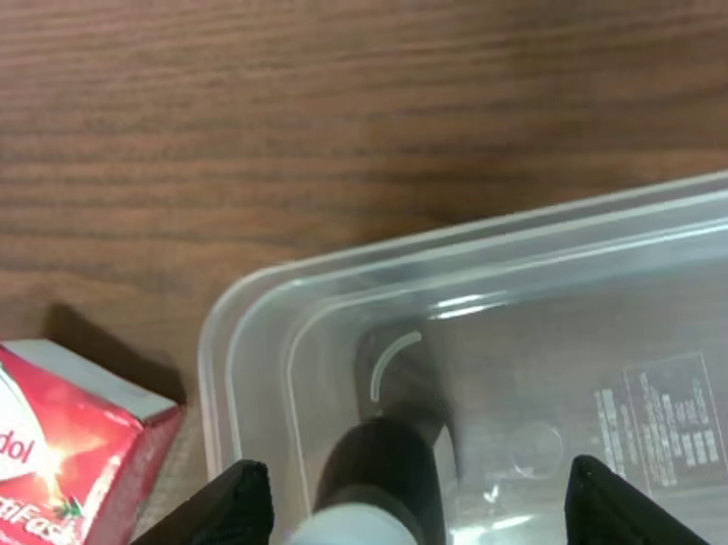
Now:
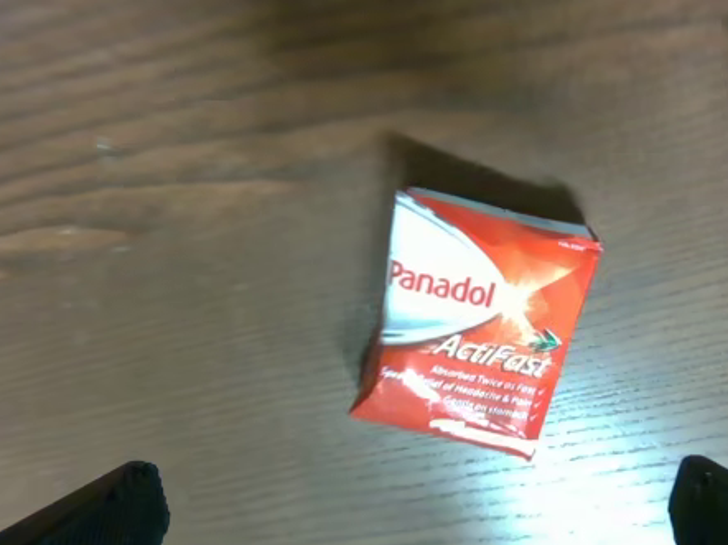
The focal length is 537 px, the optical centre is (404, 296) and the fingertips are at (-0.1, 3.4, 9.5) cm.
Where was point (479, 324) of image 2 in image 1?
[11, 479]
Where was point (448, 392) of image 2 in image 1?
out of view
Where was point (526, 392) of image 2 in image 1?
out of view
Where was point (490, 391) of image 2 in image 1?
out of view
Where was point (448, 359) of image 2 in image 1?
out of view
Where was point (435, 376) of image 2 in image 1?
out of view
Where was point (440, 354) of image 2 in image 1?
out of view
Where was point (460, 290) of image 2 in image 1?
[1, 441]
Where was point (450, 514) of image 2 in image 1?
out of view
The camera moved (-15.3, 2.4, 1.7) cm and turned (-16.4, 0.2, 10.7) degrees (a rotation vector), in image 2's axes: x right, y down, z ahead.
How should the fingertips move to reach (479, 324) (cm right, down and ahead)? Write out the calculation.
Same point in image 1: (11, 479)
Lens distortion: small
Without the rotation = (11, 479) rotated by (16.4, -0.2, -10.7) degrees = (60, 384)
Disparity in x = 60 − 479 = -419 px
Pixels from centre = 60 − 404 = -344 px
Depth = (focal length × move right − pixels from centre × move ahead) / disparity = (537 × (-15.3) − (-344) × 1.7) / (-419) = (-8216.1 − (-584.8)) / (-419) = -7631.3 / (-419) = 18.2 cm
Right of the camera = (x − centre x) × depth / focal length = (479 − 404) × 18.2 / 537 = 2.5 cm
Down from the camera = (y − centre y) × depth / focal length = (324 − 296) × 18.2 / 537 = 0.9 cm
Offset = (right, down, depth) − fingertips = (2.5, 0.9, 18.2) − (-0.1, 3.4, 9.5) = (2.6, -2.5, 8.7) cm
Would the fingertips close on that exact spot? no
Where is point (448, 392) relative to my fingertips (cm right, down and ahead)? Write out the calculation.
Same point in image 1: out of view, so can't triangulate
Depth ≈ 18.5 cm
Right of the camera = (x − centre x) × depth / focal length = (448 − 404) × 18.5 / 537 = 1.5 cm
Down from the camera = (y − centre y) × depth / focal length = (392 − 296) × 18.5 / 537 = 3.3 cm
Offset = (right, down, depth) − fingertips = (1.5, 3.3, 18.5) − (-0.1, 3.4, 9.5) = (1.6, -0.1, 9.0) cm
Would the fingertips close on that exact spot? no
